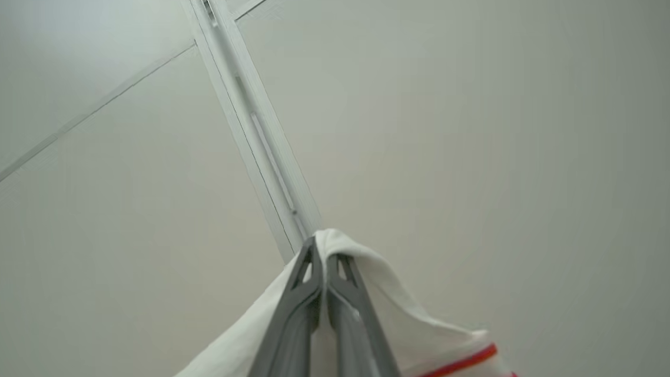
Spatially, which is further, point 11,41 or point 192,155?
point 11,41

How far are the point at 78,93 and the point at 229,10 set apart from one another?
30.6 cm

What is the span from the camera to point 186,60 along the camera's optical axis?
1.526ft

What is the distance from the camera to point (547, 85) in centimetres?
36.9

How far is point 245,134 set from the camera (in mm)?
431

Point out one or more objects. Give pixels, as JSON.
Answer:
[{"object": "garment", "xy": [415, 330]}]

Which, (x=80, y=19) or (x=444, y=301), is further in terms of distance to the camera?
(x=80, y=19)

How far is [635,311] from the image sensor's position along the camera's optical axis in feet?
0.981

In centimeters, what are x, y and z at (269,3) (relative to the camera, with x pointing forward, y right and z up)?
(49.2, -10.6, 29.9)

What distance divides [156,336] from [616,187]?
2.095 ft

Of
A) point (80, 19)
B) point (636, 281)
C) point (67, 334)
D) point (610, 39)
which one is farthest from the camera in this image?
point (80, 19)

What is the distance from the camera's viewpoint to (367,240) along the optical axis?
39.4 centimetres

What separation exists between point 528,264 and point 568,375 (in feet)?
0.421

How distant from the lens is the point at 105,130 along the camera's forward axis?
0.476 m

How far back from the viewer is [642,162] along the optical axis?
325 mm

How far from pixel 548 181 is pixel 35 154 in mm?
824

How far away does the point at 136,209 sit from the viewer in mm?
442

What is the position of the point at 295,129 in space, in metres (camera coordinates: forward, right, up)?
(0.451, -0.061, 0.089)
